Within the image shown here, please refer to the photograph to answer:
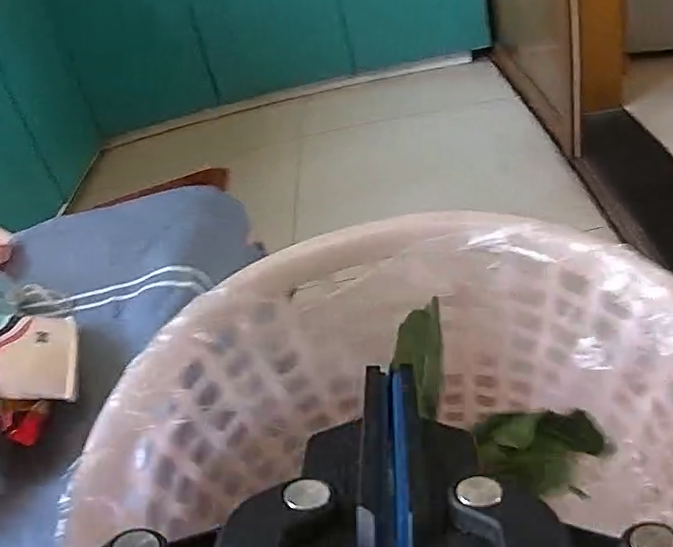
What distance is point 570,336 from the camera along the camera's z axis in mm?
273

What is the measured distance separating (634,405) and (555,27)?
0.999 metres

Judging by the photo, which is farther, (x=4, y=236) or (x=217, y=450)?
(x=4, y=236)

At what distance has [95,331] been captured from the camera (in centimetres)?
35.6

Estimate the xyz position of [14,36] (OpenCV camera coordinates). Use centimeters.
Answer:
(-87.5, -60.4, 120.8)

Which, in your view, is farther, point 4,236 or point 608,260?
point 4,236

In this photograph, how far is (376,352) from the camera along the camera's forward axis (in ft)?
1.033

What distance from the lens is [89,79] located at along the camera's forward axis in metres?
1.558

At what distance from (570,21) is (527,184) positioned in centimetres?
35.0

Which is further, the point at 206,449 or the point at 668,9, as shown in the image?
the point at 668,9

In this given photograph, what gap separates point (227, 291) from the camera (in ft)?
0.918

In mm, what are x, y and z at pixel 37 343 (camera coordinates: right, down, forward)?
(-183, 44, 305)

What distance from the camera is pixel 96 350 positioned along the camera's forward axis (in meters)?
0.341

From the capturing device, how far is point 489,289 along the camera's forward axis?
0.289 meters

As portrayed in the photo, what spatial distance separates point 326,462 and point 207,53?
164.7 cm

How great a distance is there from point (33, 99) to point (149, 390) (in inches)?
54.66

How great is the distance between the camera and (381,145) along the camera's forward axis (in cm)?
133.7

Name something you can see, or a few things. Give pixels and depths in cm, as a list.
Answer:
- chair [145, 251]: 40.7 cm
- white lattice bin [309, 287]: 29.2 cm
- paper cup [32, 355]: 29.5 cm
